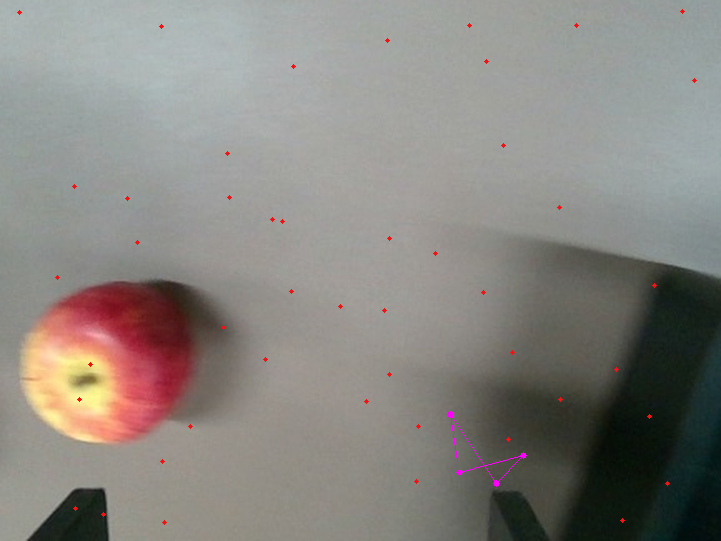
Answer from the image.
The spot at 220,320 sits thirteen inches from the camera.
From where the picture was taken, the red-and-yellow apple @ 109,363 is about eleven inches away.
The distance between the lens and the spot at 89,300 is eleven inches.
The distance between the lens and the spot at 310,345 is thirteen inches.
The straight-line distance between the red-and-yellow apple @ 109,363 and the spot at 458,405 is seven inches.
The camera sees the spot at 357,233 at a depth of twelve inches.
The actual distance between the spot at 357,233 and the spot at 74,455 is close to eight inches.
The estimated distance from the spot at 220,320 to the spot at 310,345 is two inches.
